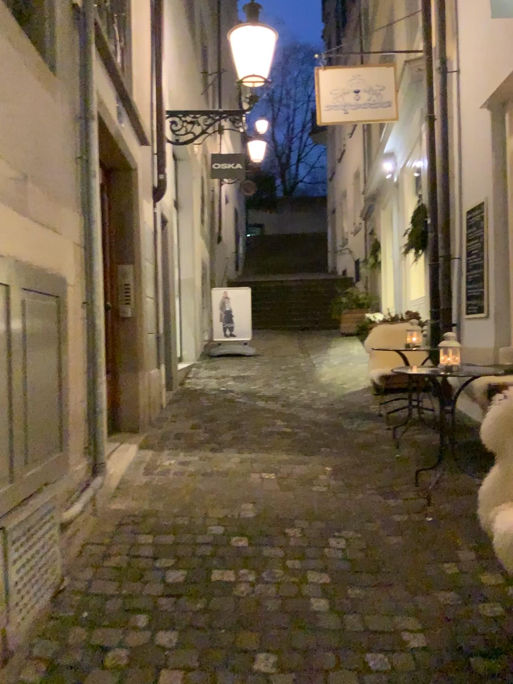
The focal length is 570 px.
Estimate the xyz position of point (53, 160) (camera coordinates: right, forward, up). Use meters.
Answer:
(-0.85, 2.39, 0.73)

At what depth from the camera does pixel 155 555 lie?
2.53m

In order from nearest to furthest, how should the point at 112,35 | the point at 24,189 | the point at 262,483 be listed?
1. the point at 24,189
2. the point at 262,483
3. the point at 112,35

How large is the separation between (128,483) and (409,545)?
164 cm

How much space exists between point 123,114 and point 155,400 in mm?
2338

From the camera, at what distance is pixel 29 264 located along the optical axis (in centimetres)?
206

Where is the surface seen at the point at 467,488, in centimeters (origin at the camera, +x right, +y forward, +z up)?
(124, 332, -90)

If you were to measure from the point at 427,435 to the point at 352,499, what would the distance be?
53.3 inches

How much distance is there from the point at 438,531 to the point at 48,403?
6.42 feet

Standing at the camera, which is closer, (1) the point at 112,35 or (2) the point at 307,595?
(2) the point at 307,595

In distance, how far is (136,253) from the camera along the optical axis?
450 cm

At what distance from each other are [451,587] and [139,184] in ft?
11.7

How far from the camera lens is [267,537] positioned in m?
2.74

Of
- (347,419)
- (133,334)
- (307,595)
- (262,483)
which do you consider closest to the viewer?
(307,595)

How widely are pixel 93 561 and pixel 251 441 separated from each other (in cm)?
203

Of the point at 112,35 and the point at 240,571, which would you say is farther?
the point at 112,35

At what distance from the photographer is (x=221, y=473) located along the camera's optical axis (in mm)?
3625

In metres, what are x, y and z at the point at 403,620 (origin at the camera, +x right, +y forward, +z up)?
(0.55, 2.12, -1.06)

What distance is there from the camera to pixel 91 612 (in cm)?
210

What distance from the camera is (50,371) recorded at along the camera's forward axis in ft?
7.55

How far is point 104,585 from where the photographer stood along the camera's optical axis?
2.28 m

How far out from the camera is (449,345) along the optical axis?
332 centimetres
